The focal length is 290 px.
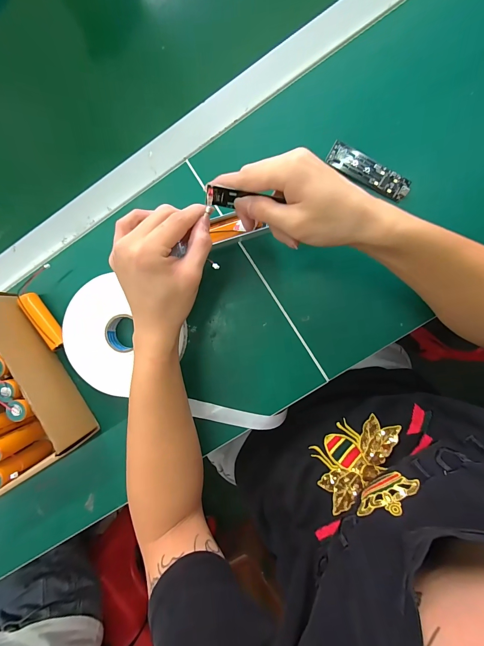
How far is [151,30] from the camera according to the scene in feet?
2.81

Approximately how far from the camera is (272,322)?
0.34m

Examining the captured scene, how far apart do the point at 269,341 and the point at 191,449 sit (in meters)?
0.14

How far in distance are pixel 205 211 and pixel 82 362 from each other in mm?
222

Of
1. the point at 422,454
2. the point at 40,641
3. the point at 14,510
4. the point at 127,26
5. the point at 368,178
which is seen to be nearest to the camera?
the point at 422,454

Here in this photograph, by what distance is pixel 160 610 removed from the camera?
0.24 m

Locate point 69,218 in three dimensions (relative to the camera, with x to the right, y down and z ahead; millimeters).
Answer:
(-205, -125, 349)

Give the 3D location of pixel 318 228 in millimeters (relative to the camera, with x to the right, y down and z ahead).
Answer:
(60, -74, 231)

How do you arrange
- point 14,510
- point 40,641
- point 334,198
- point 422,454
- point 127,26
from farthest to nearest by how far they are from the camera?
point 127,26
point 40,641
point 14,510
point 422,454
point 334,198

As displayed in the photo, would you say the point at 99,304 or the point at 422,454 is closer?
the point at 422,454

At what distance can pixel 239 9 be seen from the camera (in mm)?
863

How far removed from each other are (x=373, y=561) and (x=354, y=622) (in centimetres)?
4.0

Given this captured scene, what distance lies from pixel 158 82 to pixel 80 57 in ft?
0.73

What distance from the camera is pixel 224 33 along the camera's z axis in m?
0.90

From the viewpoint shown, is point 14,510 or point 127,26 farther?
point 127,26

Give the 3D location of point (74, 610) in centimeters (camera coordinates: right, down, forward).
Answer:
(-35.2, 60.5, 61.8)

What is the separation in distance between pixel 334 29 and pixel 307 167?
0.752 feet

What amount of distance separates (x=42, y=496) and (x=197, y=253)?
0.36m

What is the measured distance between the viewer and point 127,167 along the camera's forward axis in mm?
337

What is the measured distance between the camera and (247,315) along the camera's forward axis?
13.39 inches

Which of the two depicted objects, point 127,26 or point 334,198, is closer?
point 334,198

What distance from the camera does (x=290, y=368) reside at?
33.8 centimetres

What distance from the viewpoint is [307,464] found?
1.178 feet
